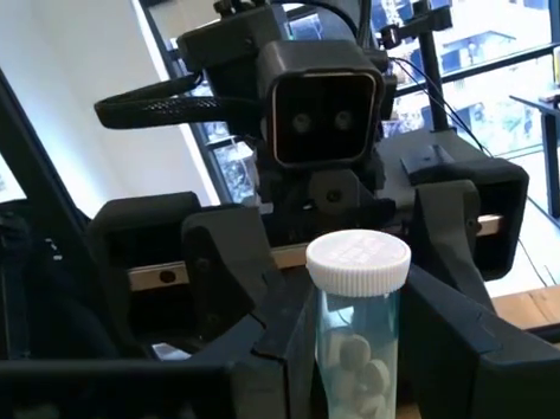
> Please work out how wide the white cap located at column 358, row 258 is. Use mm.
26 mm
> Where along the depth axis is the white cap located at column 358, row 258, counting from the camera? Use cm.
Close to 9 cm.
